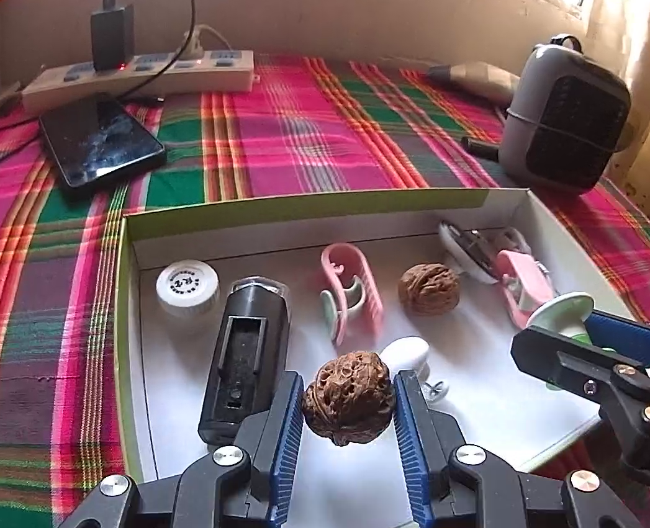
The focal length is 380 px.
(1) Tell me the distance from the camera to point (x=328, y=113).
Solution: ~0.338 m.
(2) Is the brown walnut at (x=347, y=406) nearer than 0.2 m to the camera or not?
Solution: Yes.
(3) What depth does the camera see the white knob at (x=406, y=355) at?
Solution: ~0.137 m.
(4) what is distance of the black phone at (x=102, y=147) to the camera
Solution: ~0.234 m.
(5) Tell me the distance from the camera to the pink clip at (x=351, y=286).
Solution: ~0.172 m.
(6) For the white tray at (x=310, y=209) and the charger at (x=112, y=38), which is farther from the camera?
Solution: The charger.
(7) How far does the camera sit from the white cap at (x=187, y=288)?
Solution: ~0.149 m.
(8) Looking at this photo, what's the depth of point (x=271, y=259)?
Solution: ~0.193 m.
